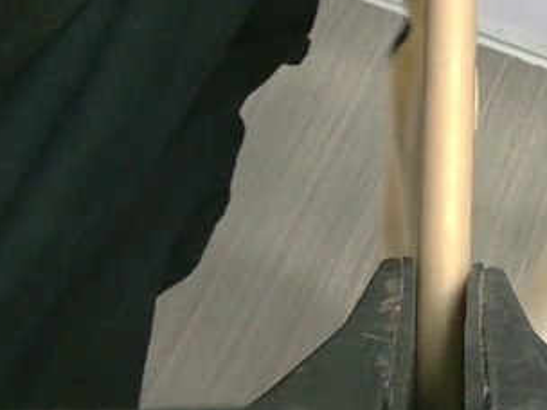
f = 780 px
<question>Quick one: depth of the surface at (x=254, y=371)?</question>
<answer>It's 531 millimeters away.</answer>
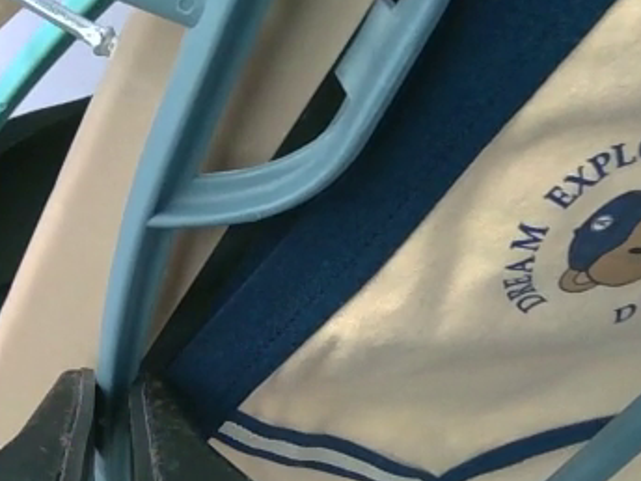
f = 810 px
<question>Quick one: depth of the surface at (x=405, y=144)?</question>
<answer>It's 130 millimeters away.</answer>
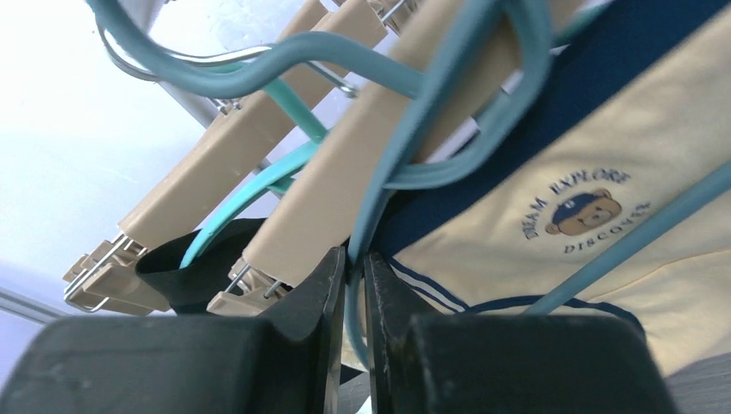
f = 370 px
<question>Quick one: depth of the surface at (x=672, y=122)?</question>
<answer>It's 114 millimeters away.</answer>
